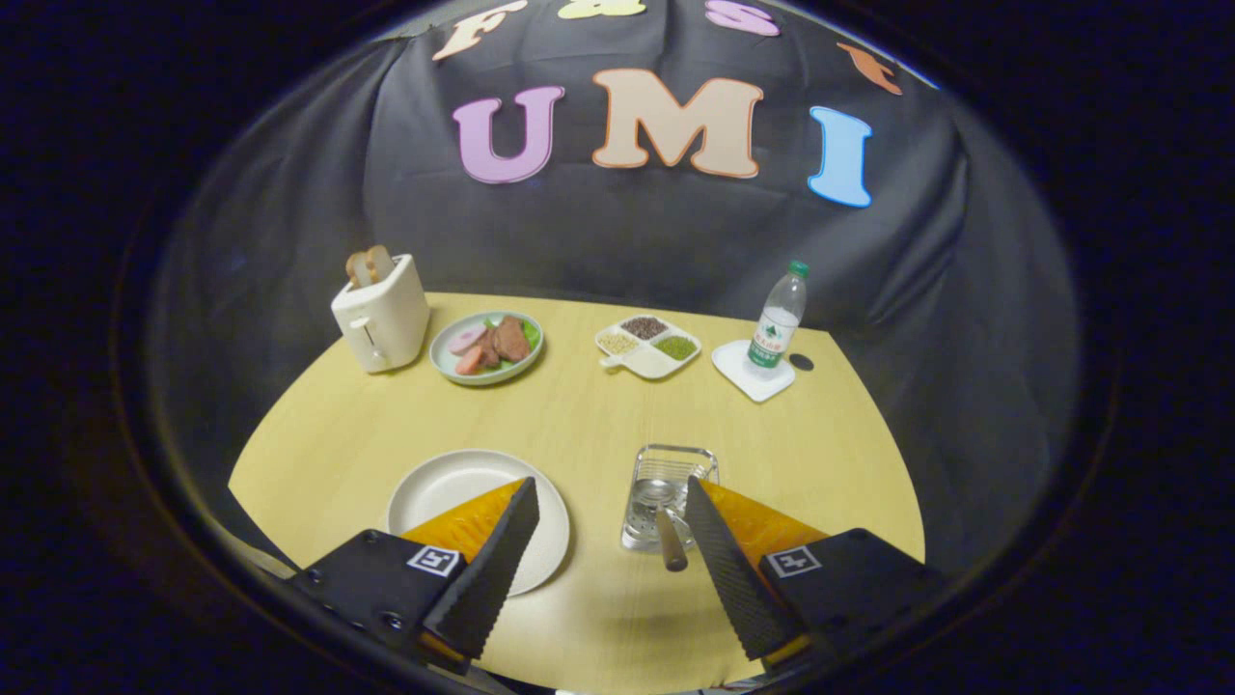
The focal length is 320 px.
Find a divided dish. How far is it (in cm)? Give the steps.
Position in the image: (647, 347)
Endpoints: (600, 332), (691, 360)
Apparent size = sqrt((691 - 600)^2 + (360 - 332)^2) = 95 px
Actual size: about 17.4 cm
Depth = focal length * actual size / apparent size = 320 * 17.4 / 95 = 58.6 cm
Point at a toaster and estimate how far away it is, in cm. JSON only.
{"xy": [379, 313], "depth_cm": 40.2}
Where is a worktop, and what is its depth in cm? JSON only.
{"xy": [579, 405], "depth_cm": 44.9}
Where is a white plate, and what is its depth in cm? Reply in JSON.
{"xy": [453, 492], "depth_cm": 30.3}
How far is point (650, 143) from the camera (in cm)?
47.9
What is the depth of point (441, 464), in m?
0.32
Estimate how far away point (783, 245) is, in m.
0.57
